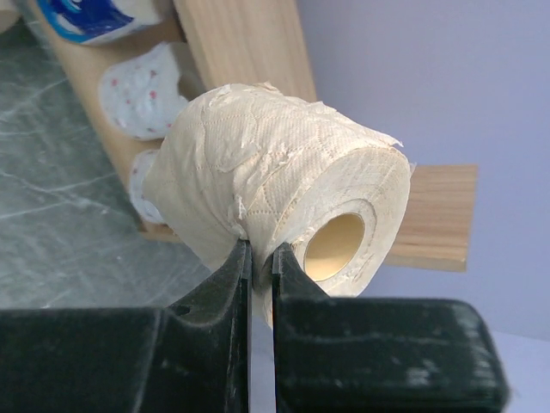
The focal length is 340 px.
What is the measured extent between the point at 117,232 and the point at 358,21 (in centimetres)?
47.6

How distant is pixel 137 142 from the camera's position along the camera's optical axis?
48.0cm

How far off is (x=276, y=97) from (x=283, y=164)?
0.05 m

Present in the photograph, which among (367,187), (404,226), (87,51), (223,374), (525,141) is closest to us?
(223,374)

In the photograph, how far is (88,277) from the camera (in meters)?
0.49

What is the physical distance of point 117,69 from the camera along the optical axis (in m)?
0.42

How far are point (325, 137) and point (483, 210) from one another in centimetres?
49.2

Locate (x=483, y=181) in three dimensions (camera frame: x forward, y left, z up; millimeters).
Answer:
(502, -302, 34)

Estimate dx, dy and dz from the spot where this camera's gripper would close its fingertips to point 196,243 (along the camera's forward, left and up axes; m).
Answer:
(0.028, 0.042, -0.004)

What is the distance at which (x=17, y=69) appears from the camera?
415 millimetres

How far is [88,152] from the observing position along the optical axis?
0.49 metres

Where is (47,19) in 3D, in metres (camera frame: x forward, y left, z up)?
(0.373, 0.261, 0.206)

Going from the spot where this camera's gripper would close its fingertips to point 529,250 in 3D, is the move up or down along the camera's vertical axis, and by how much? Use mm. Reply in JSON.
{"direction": "down", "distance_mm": 57}

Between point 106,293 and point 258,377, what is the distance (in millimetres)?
328

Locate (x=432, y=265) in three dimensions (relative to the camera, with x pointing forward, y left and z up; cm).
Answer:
(29.9, -13.4, -5.4)

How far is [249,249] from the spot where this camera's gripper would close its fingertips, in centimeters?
2.3

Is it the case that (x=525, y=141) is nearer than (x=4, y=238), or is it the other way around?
(x=4, y=238)

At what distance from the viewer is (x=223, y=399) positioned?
6.8 cm

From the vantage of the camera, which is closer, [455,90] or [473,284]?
[455,90]

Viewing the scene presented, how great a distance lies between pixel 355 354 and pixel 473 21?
0.50 m

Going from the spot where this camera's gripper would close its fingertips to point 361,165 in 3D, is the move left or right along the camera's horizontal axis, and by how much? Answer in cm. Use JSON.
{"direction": "right", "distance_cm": 3.7}

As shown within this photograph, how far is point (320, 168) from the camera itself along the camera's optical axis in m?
0.13

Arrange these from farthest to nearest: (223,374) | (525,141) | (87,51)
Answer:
1. (525,141)
2. (87,51)
3. (223,374)

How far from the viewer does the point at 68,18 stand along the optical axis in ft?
1.19

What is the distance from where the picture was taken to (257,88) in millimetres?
186

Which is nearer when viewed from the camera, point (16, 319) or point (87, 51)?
point (16, 319)

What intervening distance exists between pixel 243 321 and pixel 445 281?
0.63 metres
